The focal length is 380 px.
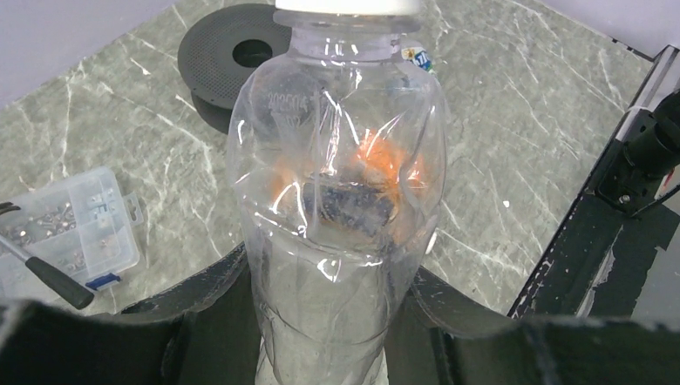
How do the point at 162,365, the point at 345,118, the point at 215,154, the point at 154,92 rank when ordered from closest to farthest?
the point at 162,365 → the point at 345,118 → the point at 215,154 → the point at 154,92

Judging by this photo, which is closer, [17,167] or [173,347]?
[173,347]

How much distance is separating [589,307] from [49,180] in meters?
0.70

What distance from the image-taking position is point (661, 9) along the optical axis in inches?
25.68

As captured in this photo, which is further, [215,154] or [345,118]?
[215,154]

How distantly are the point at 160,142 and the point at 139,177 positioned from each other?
0.191 feet

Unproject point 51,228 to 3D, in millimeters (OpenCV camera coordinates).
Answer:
(-322, 40, 418)

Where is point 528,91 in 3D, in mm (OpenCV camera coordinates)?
(309, -166, 611)

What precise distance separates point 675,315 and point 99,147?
0.78m

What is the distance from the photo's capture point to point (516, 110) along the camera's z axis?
0.59 meters

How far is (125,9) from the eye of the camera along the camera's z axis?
596 mm

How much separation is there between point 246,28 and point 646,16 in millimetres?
706

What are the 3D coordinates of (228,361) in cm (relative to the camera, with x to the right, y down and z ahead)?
(-2.7, 4.1, 9.0)

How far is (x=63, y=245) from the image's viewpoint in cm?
41.0

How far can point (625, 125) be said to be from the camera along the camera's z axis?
58.3cm

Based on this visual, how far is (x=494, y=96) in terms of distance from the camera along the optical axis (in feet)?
1.97

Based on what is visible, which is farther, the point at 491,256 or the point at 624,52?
the point at 624,52

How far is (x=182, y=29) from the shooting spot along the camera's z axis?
62.5 centimetres

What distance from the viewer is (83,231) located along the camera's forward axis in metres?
0.42

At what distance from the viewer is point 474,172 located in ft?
1.75

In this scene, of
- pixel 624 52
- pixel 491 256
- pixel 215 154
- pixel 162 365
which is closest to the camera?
pixel 162 365

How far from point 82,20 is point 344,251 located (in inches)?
26.10
